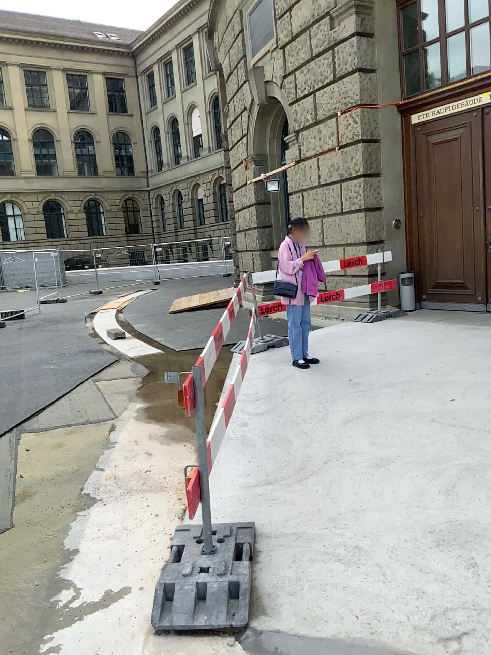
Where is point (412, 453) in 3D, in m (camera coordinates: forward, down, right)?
(3.61, 0.84, 1.10)

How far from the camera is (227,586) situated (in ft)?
7.50

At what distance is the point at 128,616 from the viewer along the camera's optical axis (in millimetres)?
2318

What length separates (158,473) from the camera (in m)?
3.87

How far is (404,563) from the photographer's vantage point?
2.49 meters

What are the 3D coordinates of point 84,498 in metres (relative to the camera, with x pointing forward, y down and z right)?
(3.50, 1.11, -1.04)

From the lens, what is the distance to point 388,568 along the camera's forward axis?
2.46 metres

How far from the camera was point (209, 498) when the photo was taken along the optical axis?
3.11 meters

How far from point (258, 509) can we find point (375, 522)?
0.65 meters

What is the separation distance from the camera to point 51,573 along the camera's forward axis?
2.72 m

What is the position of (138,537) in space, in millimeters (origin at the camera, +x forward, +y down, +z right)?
(3002, 1167, -598)

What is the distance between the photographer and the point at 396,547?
2613mm

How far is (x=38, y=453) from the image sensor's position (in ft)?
15.2

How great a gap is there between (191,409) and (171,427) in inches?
99.2

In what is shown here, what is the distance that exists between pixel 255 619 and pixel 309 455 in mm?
1585
